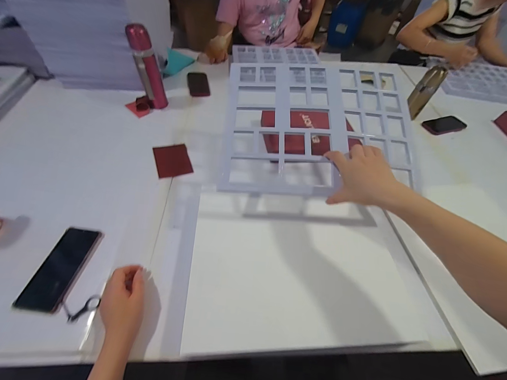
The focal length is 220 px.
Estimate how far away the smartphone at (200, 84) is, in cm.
93.3
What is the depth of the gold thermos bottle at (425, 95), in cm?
80.7
